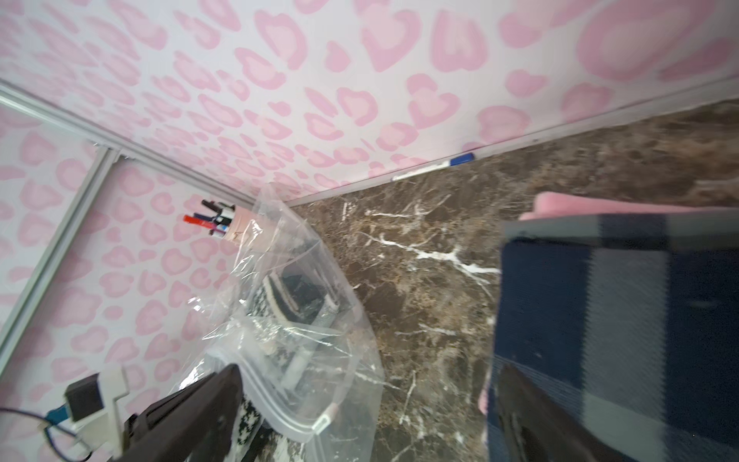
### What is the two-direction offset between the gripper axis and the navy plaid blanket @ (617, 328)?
14.0 cm right, 2.2 cm down.

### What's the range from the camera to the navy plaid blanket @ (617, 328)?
14.5 cm.

